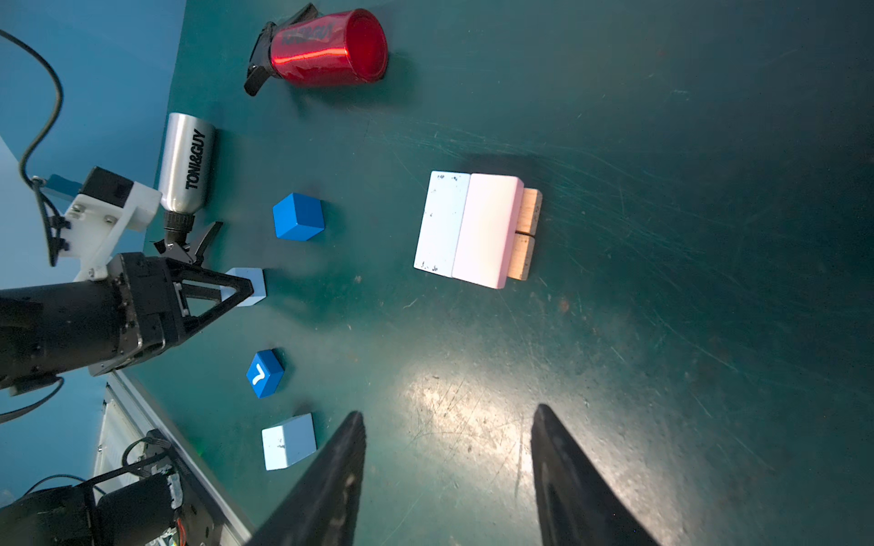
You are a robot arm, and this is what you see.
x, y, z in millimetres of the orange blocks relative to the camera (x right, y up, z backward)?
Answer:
52, 22, -181
